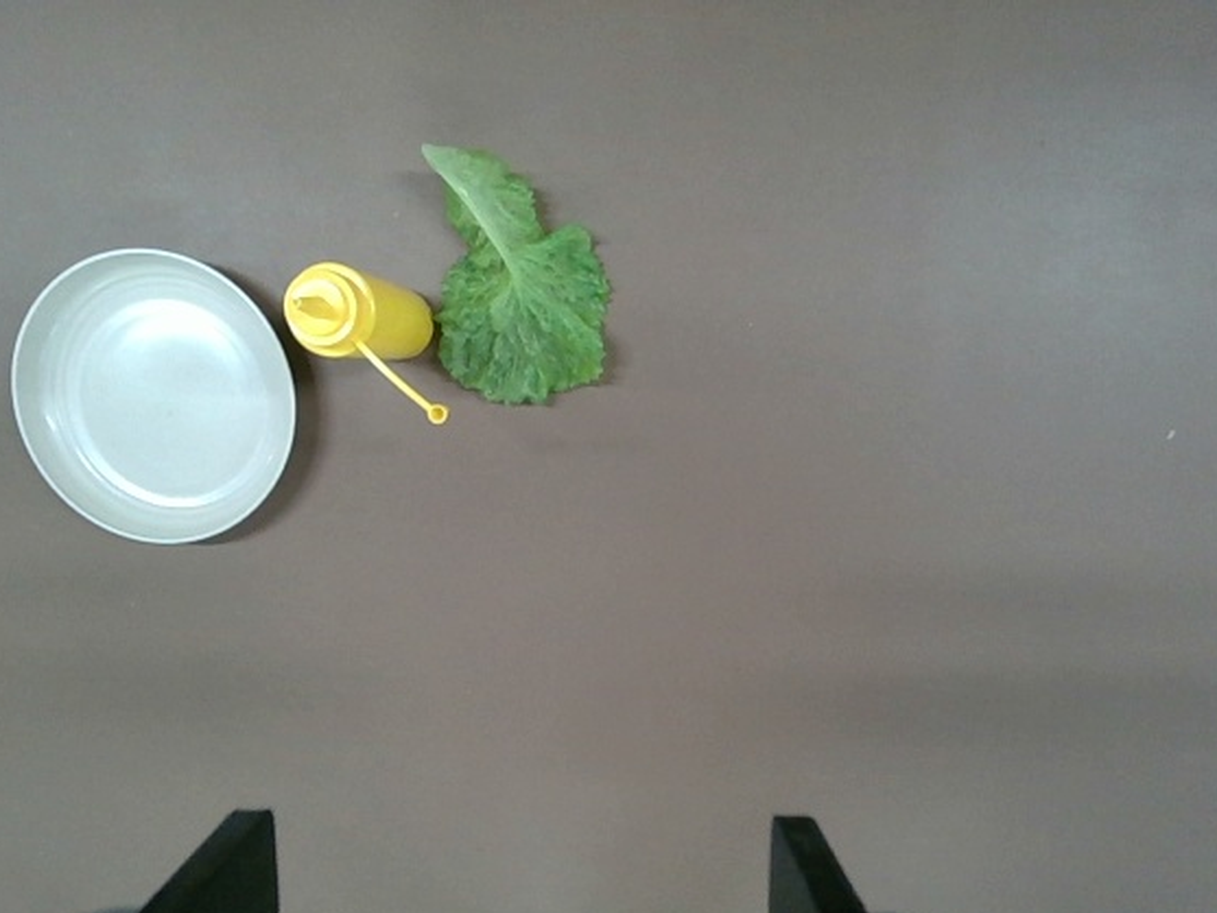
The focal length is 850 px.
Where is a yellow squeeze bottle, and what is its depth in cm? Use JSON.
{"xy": [346, 311], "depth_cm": 42.8}
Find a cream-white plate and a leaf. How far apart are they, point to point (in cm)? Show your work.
Cream-white plate: pixel (151, 372), depth ≈ 58.5 cm
Leaf: pixel (525, 300), depth ≈ 54.6 cm
Difference in the image plane ≈ 26.6 cm
Depth difference = 58.5 - 54.6 = 3.9 cm
Total distance = √(difference in the image plane² + depth difference²) = √(26.6² + 3.9²) = 26.9 cm
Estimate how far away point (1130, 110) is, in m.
0.520
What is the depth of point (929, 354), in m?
0.556
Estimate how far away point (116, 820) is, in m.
0.663
